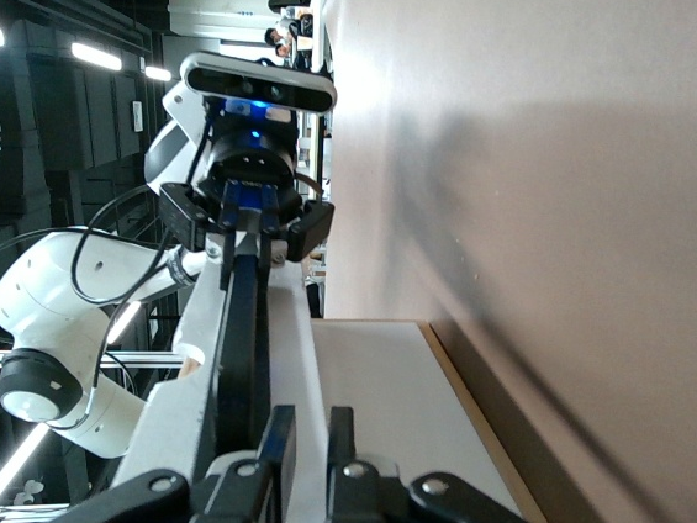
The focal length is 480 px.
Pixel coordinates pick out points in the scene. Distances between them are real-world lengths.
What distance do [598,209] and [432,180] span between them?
24.7cm

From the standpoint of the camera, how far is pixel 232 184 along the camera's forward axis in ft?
1.180

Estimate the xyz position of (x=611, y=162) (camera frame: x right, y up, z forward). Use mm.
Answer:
(112, 42, 203)

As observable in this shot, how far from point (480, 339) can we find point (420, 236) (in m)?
0.174

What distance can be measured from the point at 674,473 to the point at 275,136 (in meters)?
0.321

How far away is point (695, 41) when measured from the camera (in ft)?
0.532

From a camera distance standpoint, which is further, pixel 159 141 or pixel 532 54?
pixel 159 141

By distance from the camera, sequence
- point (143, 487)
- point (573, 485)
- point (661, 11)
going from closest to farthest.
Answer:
point (143, 487), point (661, 11), point (573, 485)

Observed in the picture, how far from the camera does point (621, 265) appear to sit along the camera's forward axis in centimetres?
19.6

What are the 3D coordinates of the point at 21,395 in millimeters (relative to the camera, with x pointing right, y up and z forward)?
(-394, -161, 566)

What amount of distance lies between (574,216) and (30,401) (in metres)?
0.633

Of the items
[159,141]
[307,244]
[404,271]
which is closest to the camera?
[307,244]

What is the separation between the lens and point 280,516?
5.08 inches

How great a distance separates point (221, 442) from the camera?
16.8cm

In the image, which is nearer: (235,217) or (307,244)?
(235,217)

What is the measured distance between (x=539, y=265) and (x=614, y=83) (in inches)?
3.86

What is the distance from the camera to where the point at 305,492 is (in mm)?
178

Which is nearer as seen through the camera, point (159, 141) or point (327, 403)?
point (327, 403)

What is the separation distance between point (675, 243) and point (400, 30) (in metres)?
0.510

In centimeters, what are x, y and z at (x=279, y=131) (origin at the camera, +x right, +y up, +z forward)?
(-5.5, 10.3, 37.6)

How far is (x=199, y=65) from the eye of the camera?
33.5 centimetres

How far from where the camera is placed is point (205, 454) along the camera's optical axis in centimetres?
16.4

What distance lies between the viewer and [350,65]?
1.022 meters
